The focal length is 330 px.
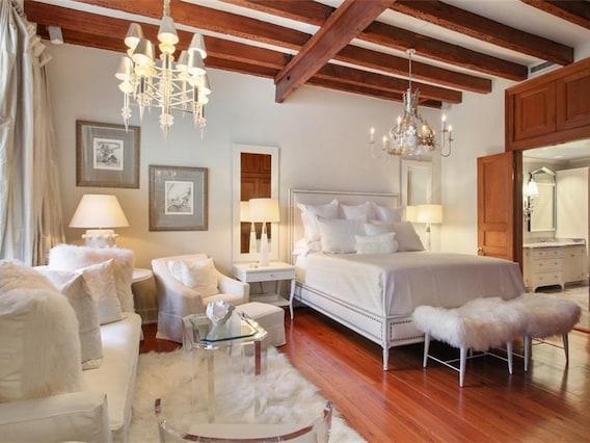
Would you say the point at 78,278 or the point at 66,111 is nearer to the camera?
the point at 78,278

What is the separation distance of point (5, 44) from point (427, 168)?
5.21 meters

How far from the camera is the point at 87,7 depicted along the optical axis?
9.26ft

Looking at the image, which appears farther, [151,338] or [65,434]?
[151,338]

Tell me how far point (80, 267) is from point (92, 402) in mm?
1611

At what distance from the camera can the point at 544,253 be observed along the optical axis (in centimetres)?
523

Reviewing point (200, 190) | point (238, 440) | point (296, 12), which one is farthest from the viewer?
point (200, 190)

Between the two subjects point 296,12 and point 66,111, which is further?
point 66,111

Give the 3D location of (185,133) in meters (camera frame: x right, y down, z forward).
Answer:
(-1.27, -1.01, 3.78)

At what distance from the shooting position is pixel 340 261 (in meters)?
3.30

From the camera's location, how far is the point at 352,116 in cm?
480

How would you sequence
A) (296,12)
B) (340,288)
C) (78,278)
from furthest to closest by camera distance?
(340,288) > (296,12) > (78,278)

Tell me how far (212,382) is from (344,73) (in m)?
3.62

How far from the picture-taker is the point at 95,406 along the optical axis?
103 centimetres

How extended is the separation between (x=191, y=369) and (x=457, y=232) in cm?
441

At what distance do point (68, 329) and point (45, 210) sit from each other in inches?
88.4

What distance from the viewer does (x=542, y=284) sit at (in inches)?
206

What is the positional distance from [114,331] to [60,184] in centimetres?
209

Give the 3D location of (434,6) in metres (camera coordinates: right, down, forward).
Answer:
(1.13, -1.75, 2.75)

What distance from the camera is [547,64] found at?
4.00m

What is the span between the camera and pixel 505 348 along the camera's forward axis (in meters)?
3.01

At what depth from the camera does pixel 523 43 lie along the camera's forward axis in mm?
3368

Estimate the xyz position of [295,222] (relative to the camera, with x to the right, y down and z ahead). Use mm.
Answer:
(2, 7, 4378)
